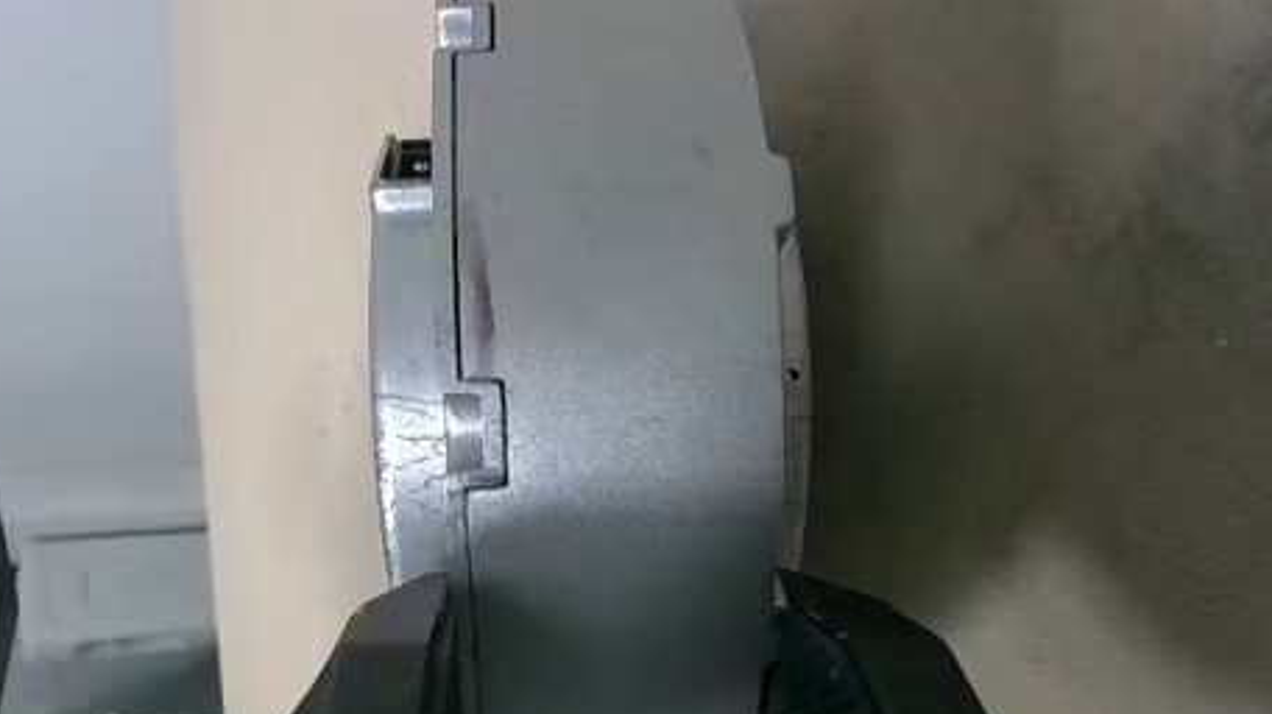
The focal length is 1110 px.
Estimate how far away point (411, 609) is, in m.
0.08
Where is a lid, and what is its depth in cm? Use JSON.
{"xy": [603, 375], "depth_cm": 8.5}
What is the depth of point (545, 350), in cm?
8.5
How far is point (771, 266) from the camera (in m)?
0.09
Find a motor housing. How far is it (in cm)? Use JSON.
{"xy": [417, 316], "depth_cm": 9.1}
